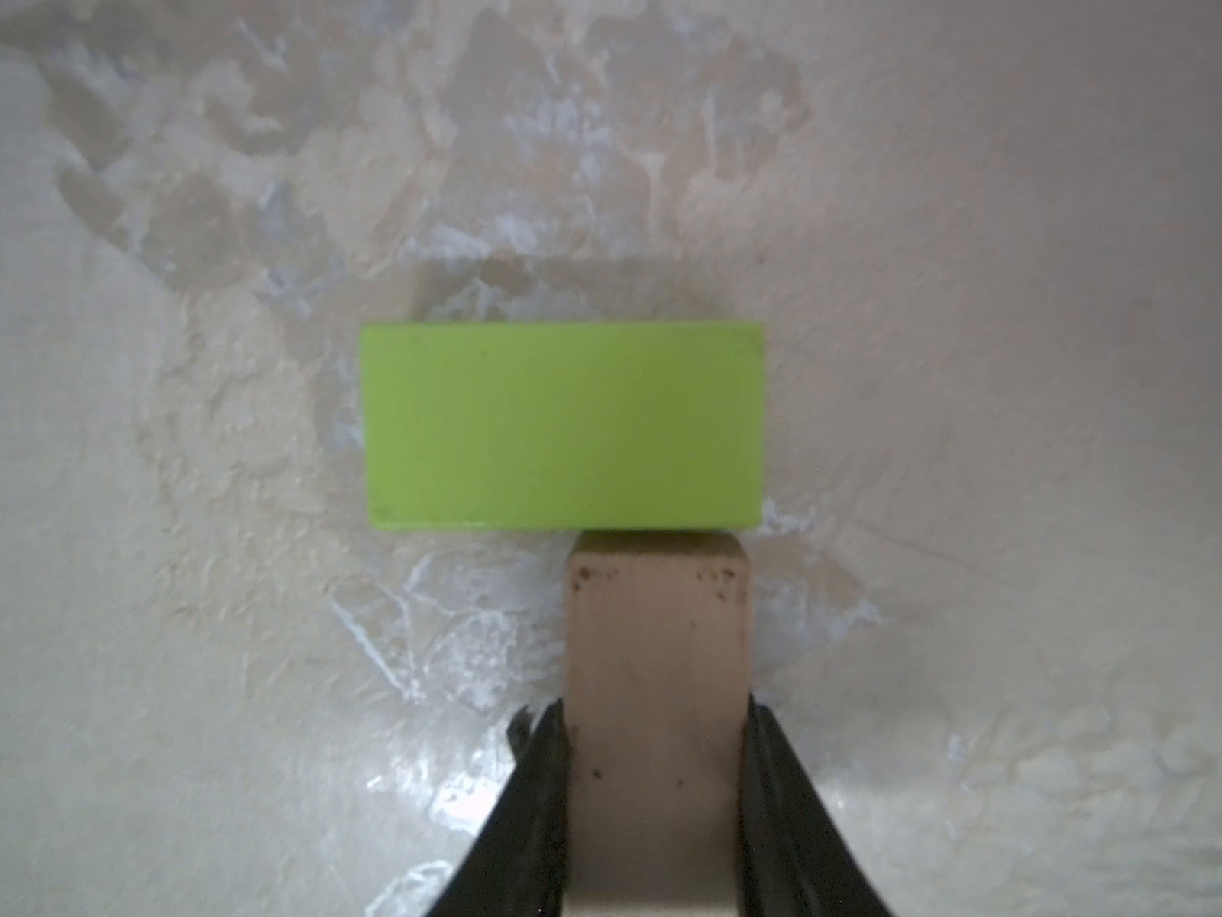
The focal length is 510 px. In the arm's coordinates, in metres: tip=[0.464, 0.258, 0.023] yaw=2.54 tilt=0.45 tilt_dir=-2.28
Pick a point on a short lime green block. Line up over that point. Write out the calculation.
Short lime green block: pixel (590, 425)
Where the gripper would land: (659, 748)
Error right in the image ≈ -0.012 m
Error up in the image ≈ 0.055 m
Image right, in the arm's axes = (cos(yaw), sin(yaw)) = (cos(2.54), sin(2.54)) = (-0.824, 0.566)
Image up, in the arm's axes = (-sin(yaw), cos(yaw)) = (-0.566, -0.824)
Move = error right × image right + error up × image up = -0.012 × (-0.824, 0.566) + 0.055 × (-0.566, -0.824) = (-0.021, -0.052) m
Target = tip + move = (0.464, 0.258) + (-0.021, -0.052) = (0.443, 0.206) m
Length of the move = √((-0.021)² + (-0.052)²) = 0.056 m
Lined up already (within 0.02 m)? 0.056 ≥ 0.02, so no
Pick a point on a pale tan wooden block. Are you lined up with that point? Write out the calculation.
Pale tan wooden block: pixel (657, 695)
Where the gripper would land: (659, 748)
Error right in the image ≈ -0.002 m
Error up in the image ≈ 0.015 m
Image right, in the arm's axes = (cos(yaw), sin(yaw)) = (cos(2.54), sin(2.54)) = (-0.824, 0.566)
Image up, in the arm's axes = (-sin(yaw), cos(yaw)) = (-0.566, -0.824)
Move = error right × image right + error up × image up = -0.002 × (-0.824, 0.566) + 0.015 × (-0.566, -0.824) = (-0.007, -0.013) m
Target = tip + move = (0.464, 0.258) + (-0.007, -0.013) = (0.457, 0.245) m
Length of the move = √((-0.007)² + (-0.013)²) = 0.015 m
Lined up (within 0.02 m)? 0.015 < 0.02, so yes
